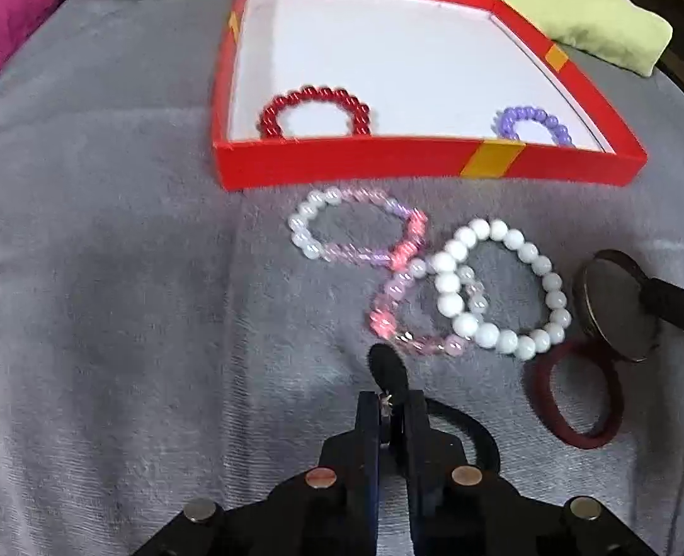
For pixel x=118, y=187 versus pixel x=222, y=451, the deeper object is pixel x=118, y=187.
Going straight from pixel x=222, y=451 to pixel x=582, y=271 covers 7 inches.
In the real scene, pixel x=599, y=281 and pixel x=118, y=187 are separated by 10 inches, point to point.
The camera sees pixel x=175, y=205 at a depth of 7 inches.
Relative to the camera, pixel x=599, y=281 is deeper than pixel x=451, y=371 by 1 inch.
